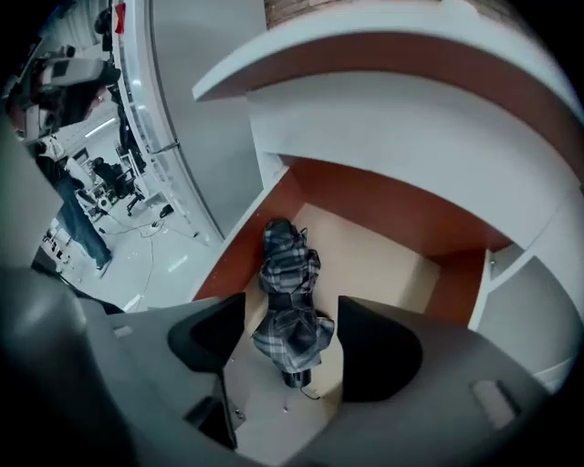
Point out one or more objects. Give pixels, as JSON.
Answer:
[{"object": "open drawer", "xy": [389, 255]}]

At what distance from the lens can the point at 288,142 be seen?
14.4 centimetres

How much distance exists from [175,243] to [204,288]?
1130 mm

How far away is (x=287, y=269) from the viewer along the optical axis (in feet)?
0.641

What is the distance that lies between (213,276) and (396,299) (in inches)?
10.82

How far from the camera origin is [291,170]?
22.2cm

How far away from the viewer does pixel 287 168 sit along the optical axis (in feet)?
0.699

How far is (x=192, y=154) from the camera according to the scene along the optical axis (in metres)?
0.325

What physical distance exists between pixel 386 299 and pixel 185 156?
0.609 meters

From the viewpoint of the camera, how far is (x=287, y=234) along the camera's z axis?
0.684 ft

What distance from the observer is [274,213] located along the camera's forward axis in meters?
0.227

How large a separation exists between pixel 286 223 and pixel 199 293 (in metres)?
0.170

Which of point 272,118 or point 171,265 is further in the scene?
point 171,265

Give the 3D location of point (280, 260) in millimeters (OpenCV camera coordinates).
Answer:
(-15, 46, 201)

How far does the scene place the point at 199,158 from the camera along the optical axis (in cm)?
32.3

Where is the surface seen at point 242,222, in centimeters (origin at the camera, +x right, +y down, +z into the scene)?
(-7.0, -1.0, 19.3)

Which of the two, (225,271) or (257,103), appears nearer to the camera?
(257,103)

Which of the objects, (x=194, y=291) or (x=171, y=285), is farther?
(x=171, y=285)
